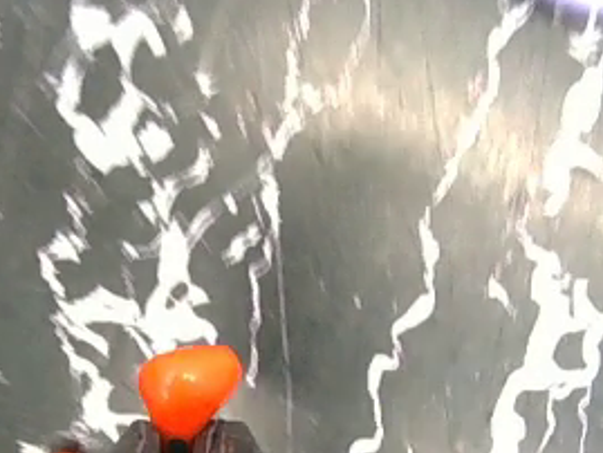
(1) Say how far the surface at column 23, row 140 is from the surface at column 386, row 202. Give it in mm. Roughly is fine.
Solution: 99
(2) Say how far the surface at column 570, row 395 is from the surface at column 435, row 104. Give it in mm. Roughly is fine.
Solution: 85
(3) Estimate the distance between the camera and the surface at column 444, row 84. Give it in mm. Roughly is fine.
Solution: 234
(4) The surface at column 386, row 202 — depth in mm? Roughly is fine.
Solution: 236
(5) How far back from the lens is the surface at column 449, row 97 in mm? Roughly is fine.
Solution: 234
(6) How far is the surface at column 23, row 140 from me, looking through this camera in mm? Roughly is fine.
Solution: 237
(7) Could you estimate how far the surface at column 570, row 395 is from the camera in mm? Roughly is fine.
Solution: 238
